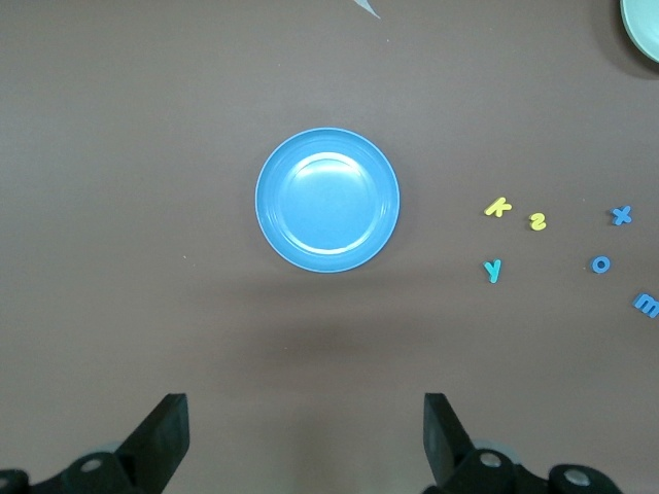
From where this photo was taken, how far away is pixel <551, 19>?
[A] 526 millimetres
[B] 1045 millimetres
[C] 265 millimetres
A
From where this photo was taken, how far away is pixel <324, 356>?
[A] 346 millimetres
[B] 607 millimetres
B
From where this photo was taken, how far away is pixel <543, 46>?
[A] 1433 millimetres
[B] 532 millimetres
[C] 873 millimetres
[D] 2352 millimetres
B
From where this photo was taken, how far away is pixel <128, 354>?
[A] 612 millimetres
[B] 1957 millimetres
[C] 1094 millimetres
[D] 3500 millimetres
A
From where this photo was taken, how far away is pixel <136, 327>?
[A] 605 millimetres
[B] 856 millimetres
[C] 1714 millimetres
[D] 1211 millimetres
A
